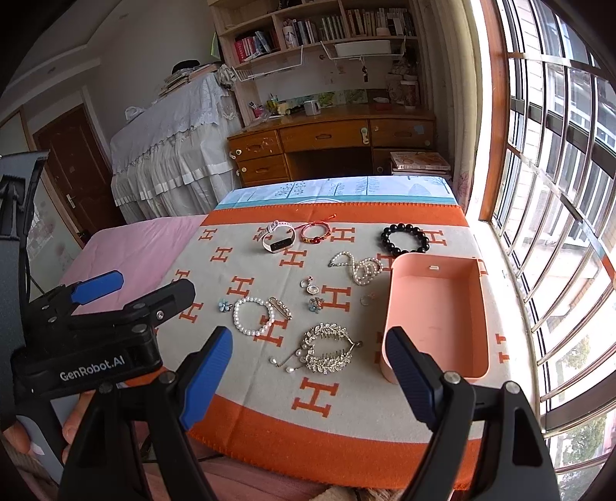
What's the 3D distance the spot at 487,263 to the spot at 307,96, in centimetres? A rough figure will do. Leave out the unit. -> 153
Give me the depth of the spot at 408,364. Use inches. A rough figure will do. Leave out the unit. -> 3
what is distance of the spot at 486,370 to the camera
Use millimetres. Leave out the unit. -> 178
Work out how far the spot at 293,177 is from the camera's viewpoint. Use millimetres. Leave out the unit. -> 1367
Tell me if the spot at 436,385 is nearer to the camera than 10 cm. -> Yes
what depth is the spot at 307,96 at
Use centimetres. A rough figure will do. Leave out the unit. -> 137
